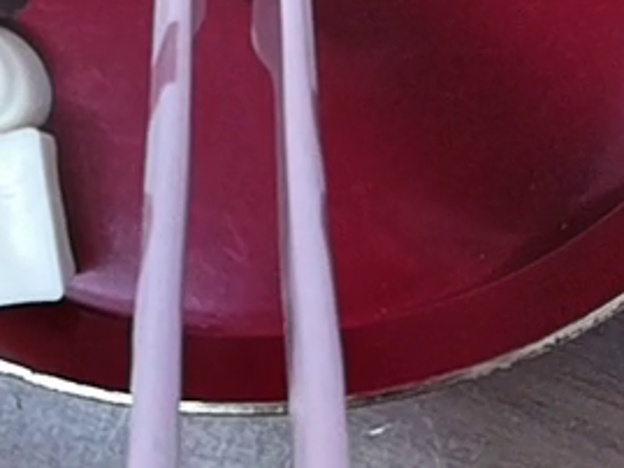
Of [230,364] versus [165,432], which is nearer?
[165,432]

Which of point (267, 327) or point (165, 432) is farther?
point (267, 327)

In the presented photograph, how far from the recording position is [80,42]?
167mm

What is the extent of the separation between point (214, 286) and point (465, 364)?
0.190ft

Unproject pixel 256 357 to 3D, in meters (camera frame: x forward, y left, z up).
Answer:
(0.166, 0.012, -0.026)

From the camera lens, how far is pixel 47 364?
15.3 centimetres

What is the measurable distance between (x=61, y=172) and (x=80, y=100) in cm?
1.7

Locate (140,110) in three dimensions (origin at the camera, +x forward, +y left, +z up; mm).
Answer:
(169, 37, 27)

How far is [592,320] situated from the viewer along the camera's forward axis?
0.484 feet

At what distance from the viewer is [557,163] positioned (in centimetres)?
17.0

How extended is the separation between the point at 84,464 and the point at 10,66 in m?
0.096

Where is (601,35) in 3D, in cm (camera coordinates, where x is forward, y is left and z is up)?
(16.7, -6.6, 4.5)

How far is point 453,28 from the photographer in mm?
168

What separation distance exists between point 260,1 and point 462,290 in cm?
7.6

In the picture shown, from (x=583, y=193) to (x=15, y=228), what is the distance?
0.405ft

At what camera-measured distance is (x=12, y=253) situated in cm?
15.5

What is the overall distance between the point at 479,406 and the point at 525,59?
80 mm

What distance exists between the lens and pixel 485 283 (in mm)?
172

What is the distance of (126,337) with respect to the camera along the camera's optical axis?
6.59 inches

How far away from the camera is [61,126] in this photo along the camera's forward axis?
169 mm
